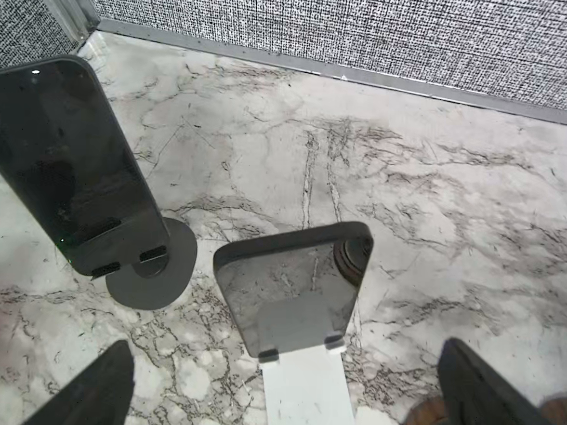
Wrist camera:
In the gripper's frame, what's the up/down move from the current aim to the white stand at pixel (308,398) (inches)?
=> 6.8 inches down
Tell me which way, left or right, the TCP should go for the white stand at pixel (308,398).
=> right
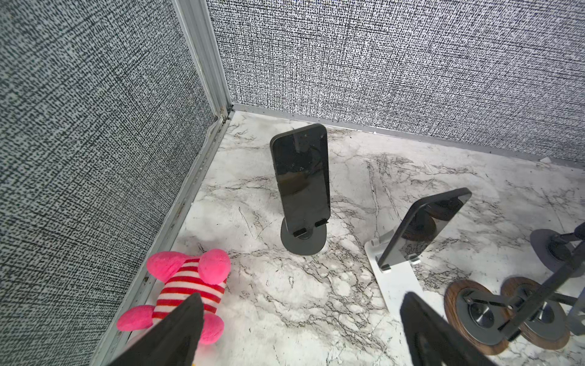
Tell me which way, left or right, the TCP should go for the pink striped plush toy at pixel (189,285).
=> left
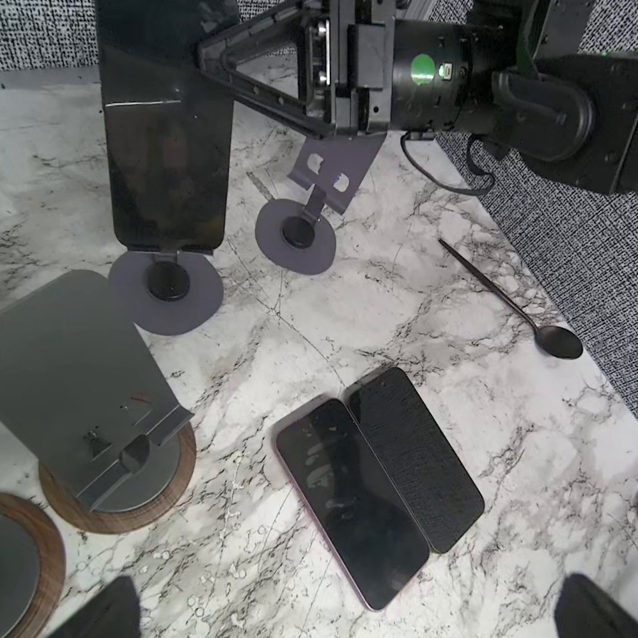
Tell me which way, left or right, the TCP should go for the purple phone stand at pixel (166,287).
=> left
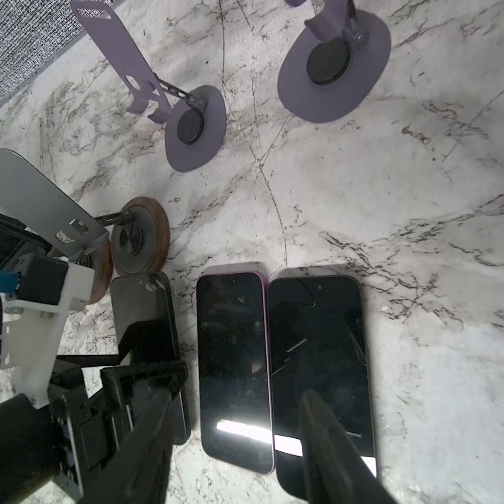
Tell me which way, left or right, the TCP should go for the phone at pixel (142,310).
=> left
